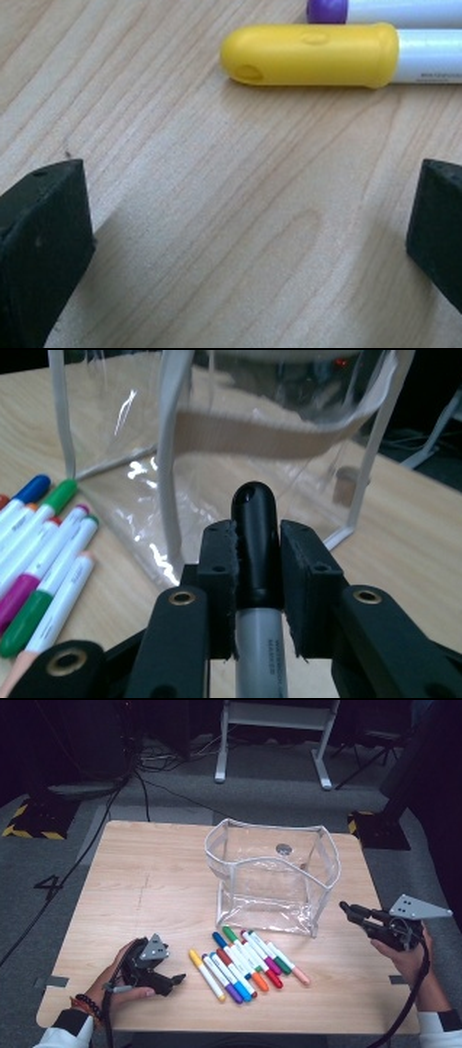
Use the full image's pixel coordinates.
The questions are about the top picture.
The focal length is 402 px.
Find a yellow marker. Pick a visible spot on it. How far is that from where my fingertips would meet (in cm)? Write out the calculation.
Where the fingertips would meet: at (258, 217), depth ~ 11.2 cm
Yellow marker: at (309, 56), depth ~ 10.6 cm
Forward = object depth - fingertip depth = 10.6 - 11.2 = -0.6 cm
Right of the fingertips ~ 1.3 cm
Down from the fingertips ~ -4.3 cm
Total distance = sqrt(forward**2 + right**2 + down**2) = sqrt((-0.6)**2 + 1.3**2 + (-4.3)**2) = 4.5 cm
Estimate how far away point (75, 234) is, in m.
0.08
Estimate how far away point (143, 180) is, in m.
0.11
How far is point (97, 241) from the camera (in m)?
0.10
